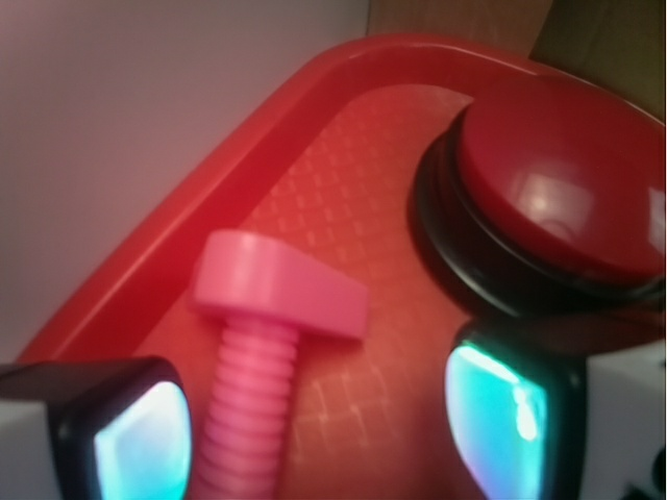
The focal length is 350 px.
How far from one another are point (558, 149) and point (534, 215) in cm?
2.4

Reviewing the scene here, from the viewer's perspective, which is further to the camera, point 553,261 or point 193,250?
point 193,250

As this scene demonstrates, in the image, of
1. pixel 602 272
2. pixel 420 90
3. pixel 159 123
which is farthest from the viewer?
pixel 420 90

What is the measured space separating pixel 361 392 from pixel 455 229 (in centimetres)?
5.2

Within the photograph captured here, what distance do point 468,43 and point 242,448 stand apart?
6.88 inches

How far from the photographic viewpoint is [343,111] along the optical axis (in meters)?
0.144

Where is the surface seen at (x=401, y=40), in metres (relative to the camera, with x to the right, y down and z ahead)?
(0.038, -0.095, 0.148)

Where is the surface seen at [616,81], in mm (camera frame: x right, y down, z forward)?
(158, -91, 161)

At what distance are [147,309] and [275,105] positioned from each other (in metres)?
0.084

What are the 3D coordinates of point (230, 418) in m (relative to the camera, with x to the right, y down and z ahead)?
(-0.019, 0.037, 0.077)

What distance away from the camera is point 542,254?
0.078 m

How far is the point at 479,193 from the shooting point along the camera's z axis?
3.40 inches

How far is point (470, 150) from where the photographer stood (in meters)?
0.090

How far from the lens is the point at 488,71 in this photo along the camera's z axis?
14.3cm

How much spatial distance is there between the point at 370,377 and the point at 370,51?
0.132 metres

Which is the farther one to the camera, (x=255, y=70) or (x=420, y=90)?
(x=420, y=90)

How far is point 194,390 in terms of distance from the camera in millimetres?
94

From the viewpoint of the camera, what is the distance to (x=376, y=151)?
0.438 feet

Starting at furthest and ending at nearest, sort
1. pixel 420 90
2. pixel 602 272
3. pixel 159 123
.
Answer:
pixel 420 90, pixel 159 123, pixel 602 272

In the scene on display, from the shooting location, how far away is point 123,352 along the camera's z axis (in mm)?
97

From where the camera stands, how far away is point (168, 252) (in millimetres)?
102

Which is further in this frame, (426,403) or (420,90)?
(420,90)

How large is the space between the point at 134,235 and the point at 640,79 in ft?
0.796
